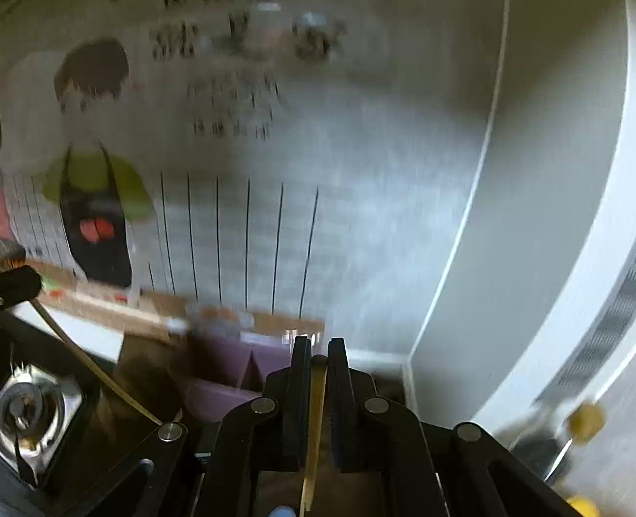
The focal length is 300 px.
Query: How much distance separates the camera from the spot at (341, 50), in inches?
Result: 10.3
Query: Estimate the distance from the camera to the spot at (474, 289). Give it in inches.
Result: 11.9
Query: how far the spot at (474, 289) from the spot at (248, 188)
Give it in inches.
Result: 11.2
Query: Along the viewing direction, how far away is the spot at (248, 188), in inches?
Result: 13.8
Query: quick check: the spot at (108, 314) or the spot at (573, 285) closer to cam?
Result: spot at (573, 285)
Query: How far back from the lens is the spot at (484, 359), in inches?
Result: 9.8
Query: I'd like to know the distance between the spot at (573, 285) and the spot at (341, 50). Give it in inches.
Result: 11.9
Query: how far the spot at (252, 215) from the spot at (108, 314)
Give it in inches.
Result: 14.7
